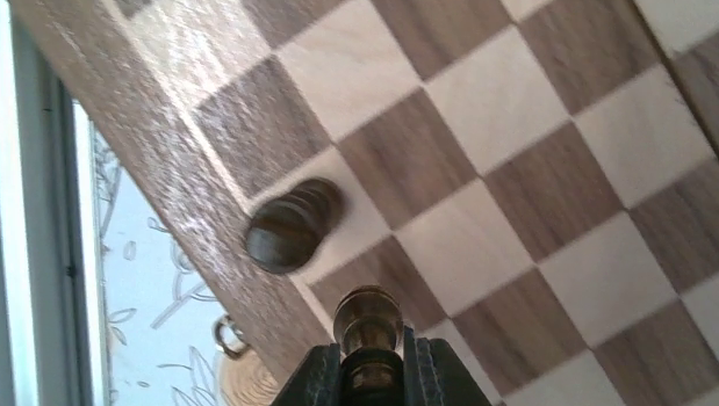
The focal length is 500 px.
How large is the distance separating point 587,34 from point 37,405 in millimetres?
221

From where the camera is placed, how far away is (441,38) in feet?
0.446

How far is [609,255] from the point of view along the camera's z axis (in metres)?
0.142

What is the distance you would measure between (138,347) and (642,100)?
183 mm

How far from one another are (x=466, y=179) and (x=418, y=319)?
44mm

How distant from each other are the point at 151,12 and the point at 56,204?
0.291ft

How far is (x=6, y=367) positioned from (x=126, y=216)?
0.237 ft

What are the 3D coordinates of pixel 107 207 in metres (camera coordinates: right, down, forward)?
(-0.088, 0.001, 0.175)

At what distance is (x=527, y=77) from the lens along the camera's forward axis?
13.6 centimetres

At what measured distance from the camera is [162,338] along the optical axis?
7.10 inches

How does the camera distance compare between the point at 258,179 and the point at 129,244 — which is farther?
the point at 129,244

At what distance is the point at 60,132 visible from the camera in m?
0.183

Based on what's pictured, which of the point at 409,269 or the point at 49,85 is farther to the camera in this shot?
the point at 49,85

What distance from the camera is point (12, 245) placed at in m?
0.176

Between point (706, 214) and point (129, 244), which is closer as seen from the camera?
point (706, 214)

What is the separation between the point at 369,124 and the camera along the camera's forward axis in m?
0.141

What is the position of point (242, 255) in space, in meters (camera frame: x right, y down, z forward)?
(-0.035, 0.016, 0.150)

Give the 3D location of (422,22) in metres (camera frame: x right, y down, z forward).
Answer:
(0.017, -0.050, 0.136)

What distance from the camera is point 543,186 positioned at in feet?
0.460

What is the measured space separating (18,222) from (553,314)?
18.0cm

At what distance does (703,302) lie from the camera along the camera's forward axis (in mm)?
142
